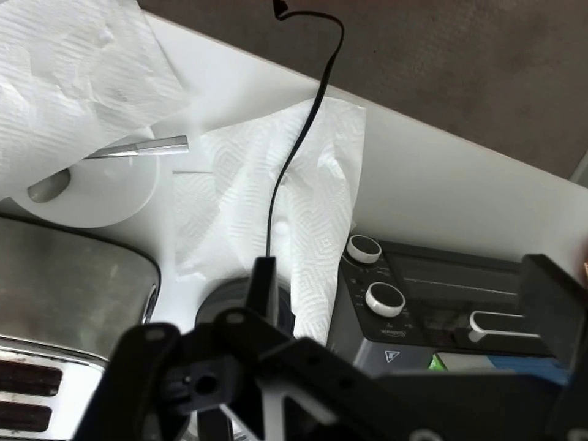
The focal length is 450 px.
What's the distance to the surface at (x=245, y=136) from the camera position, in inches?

20.6 inches from the camera.

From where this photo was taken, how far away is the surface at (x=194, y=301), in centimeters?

I'd say 62.2 centimeters.

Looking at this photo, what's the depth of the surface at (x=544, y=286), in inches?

The camera is 5.4 inches from the surface at (x=544, y=286).

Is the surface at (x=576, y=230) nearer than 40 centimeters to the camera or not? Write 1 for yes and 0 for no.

0

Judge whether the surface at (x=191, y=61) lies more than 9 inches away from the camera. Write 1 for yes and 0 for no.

1

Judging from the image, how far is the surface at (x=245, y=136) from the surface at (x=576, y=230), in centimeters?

Straight line: 54.0 centimeters.

